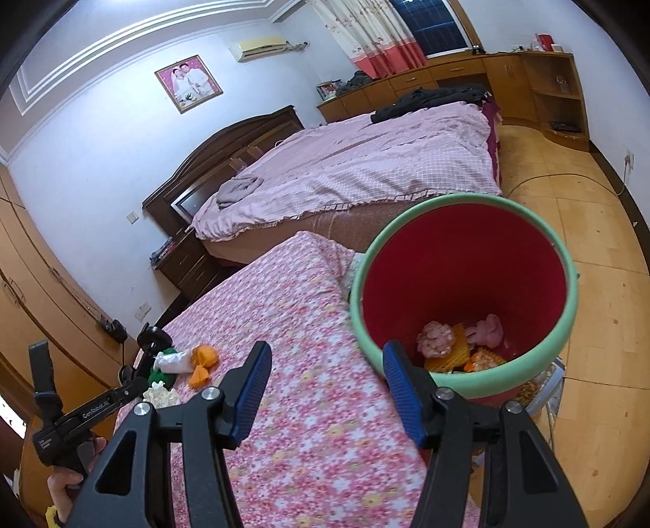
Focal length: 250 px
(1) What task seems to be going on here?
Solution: Small crumpled items seem to be getting picked up from a flowery cloth and put into a round container.
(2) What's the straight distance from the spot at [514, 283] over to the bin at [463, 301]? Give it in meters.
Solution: 0.099
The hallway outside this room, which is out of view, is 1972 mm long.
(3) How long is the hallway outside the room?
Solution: The hallway is 1972 mm long.
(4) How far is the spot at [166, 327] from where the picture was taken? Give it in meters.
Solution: 0.529
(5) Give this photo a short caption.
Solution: Robot grippers tidying up in a bedroom
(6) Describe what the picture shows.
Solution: A wide-angle view of a bedroom shows black and blue gripper jaws in front of a pink floral surface, a green-rimmed bin with a red inside holding a few crumpled items, and a large wooden bed under a framed picture and an air conditioner.
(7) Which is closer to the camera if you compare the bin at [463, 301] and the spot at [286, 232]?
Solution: bin at [463, 301]
